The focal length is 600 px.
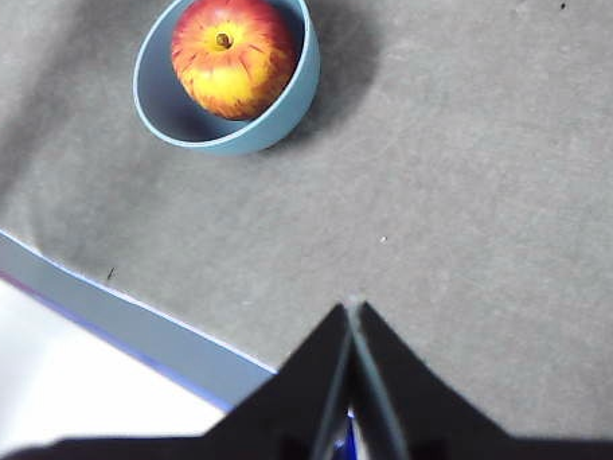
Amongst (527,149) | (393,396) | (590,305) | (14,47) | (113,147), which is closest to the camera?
(393,396)

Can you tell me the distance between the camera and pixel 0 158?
0.50 m

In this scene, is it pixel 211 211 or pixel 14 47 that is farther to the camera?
pixel 14 47

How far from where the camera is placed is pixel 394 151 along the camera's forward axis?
14.03 inches

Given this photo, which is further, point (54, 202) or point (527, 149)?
point (54, 202)

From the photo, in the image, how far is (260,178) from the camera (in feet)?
1.29

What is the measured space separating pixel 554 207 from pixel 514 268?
38 mm

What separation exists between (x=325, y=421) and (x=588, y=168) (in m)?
0.27

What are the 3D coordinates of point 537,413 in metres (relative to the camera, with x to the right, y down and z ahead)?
(0.110, 0.088, 0.287)

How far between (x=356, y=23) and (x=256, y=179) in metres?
0.12

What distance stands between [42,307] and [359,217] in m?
0.24

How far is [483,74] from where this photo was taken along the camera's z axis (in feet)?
1.13

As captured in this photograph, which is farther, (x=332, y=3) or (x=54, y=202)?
(x=54, y=202)

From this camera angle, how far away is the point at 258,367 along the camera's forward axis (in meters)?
0.36

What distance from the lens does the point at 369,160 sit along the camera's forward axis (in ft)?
1.19

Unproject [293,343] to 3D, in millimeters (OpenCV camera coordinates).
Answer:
(-7, 65, 350)

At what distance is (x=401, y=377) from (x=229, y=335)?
0.928 ft

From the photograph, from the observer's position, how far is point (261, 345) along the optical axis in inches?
14.10

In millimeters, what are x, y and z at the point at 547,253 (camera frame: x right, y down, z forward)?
(124, 12, 304)

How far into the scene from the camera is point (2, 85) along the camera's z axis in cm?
52.5

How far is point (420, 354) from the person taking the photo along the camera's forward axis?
1.042ft

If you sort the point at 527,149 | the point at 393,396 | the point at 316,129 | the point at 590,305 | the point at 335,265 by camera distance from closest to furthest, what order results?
1. the point at 393,396
2. the point at 590,305
3. the point at 527,149
4. the point at 335,265
5. the point at 316,129

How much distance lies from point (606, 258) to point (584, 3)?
0.491 feet
